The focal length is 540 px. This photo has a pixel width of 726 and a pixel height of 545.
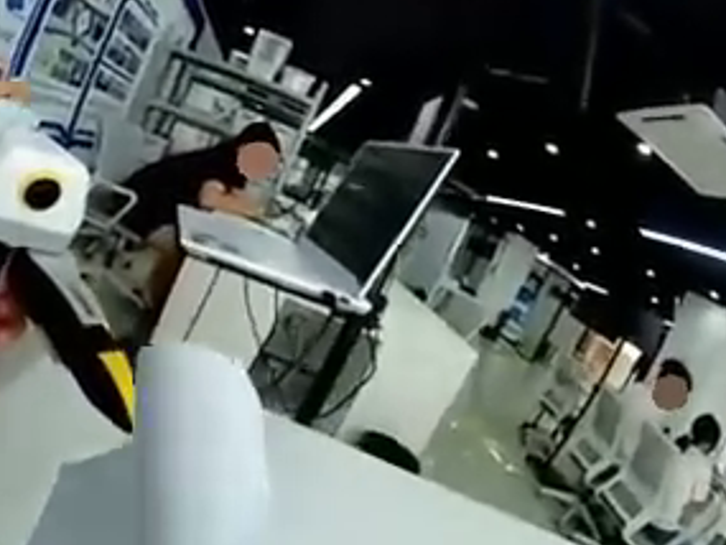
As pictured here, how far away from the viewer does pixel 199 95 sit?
530.2 centimetres

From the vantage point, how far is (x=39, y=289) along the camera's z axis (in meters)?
0.279

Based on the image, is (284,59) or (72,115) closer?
(72,115)

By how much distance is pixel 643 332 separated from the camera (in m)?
4.401

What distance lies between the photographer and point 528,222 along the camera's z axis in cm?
575.4

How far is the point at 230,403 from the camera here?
0.349ft

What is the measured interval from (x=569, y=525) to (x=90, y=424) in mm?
3583

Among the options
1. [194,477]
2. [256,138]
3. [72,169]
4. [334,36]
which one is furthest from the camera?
[256,138]

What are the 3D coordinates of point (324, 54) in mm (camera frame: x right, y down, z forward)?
(-47, -410, 956)

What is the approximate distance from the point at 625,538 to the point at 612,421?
89.4 centimetres

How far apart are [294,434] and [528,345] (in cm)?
522.0

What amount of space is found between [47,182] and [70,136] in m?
3.358

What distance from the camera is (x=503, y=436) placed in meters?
4.407

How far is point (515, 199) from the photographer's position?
5.637m

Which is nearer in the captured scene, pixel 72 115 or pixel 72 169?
pixel 72 169

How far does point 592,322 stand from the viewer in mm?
4795

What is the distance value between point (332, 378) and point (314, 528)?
471 millimetres

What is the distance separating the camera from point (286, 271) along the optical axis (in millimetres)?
675

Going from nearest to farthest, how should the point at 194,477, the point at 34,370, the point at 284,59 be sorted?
the point at 194,477 < the point at 34,370 < the point at 284,59

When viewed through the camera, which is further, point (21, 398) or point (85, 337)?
point (21, 398)

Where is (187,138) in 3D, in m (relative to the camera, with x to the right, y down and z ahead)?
(-1.686, -1.397, 5.122)

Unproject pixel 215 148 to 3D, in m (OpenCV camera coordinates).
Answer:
(-0.701, -0.631, 2.568)

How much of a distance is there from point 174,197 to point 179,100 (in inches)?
126.25
